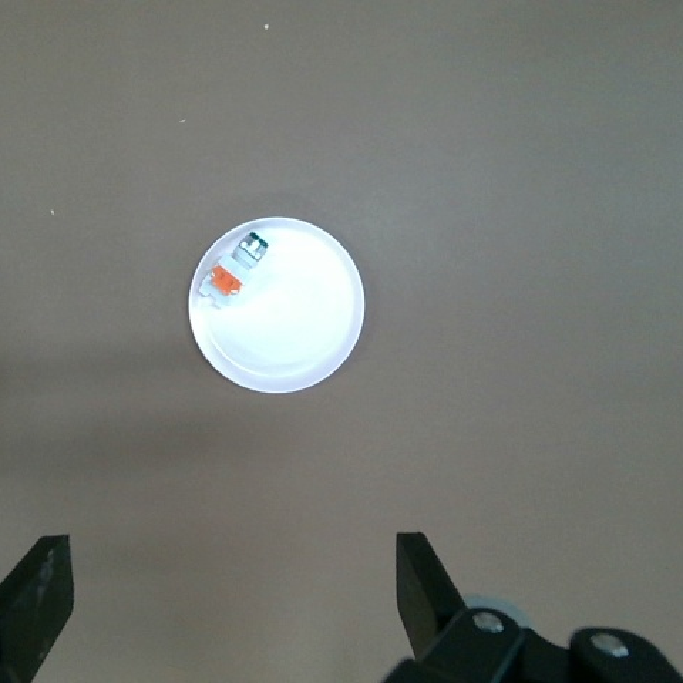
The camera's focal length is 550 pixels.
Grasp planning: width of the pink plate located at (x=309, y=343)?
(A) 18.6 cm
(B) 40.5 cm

A

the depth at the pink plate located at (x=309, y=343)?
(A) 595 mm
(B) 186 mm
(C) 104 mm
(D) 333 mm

A

